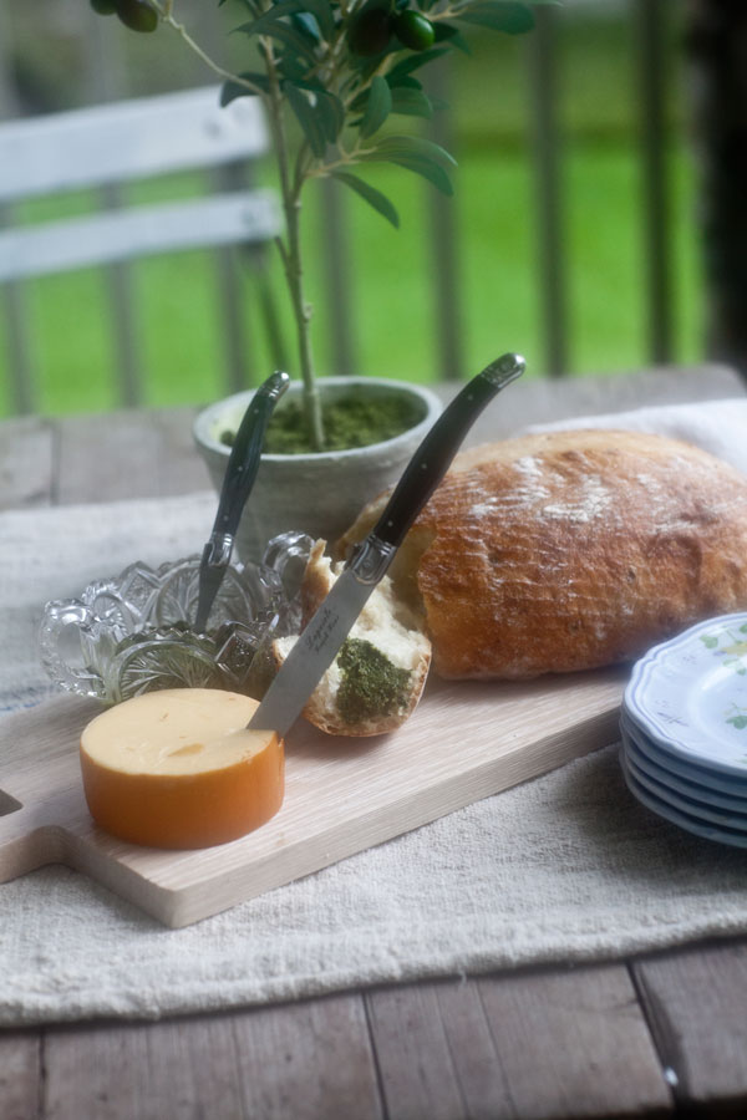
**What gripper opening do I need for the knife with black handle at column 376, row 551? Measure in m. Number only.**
0.018

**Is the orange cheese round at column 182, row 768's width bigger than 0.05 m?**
yes

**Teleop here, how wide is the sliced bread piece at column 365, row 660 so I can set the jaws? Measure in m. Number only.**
0.080

